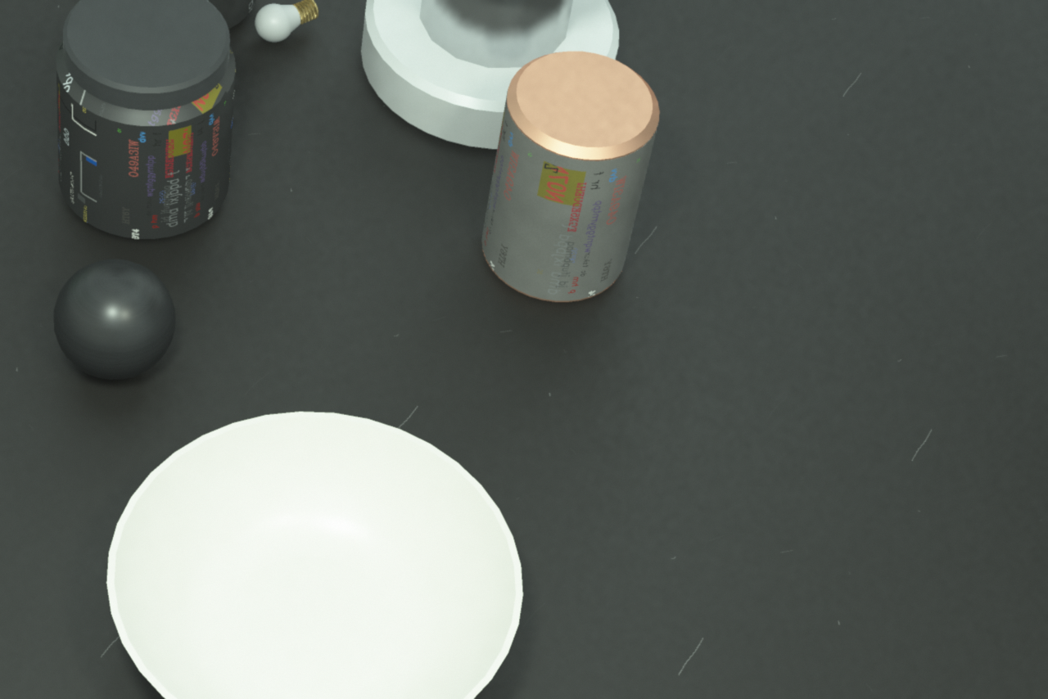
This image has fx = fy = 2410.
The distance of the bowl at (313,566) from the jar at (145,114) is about 23.1 centimeters.
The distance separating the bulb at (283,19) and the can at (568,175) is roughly 23.6 centimeters.
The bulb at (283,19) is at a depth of 129.5 centimeters.
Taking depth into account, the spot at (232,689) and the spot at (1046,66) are 62.7 centimeters apart.
